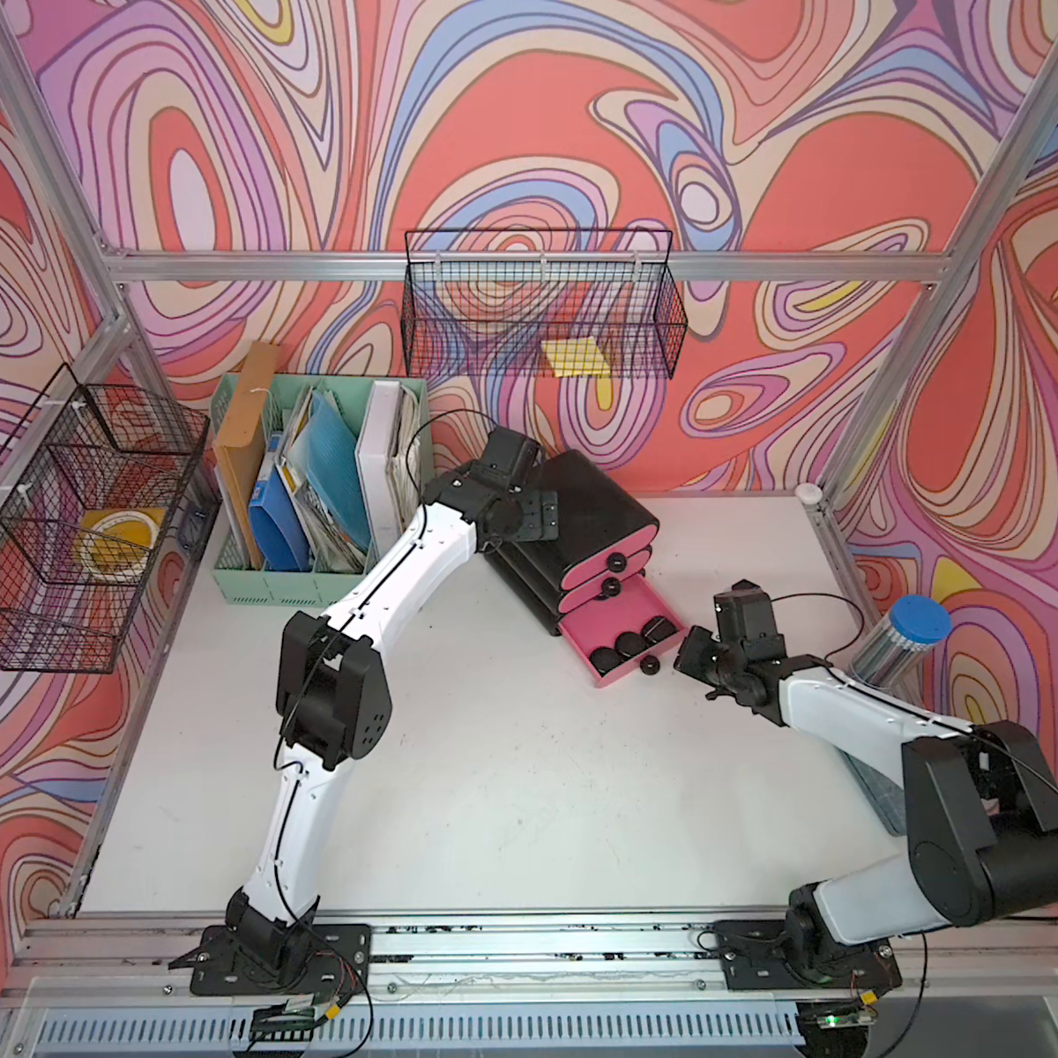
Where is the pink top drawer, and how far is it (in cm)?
(616, 560), 92.9 cm
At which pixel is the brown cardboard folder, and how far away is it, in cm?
(241, 454), 82.3 cm
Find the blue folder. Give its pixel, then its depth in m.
(280, 532), 0.949 m
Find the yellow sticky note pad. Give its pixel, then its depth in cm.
(578, 356), 93.0 cm
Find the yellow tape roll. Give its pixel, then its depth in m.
(115, 543), 0.711 m
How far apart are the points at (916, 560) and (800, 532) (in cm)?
21.2
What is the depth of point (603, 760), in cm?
91.0
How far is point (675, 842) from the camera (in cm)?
84.4
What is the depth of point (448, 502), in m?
0.672
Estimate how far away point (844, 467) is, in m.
1.189
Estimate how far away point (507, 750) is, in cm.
91.4
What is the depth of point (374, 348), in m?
1.035
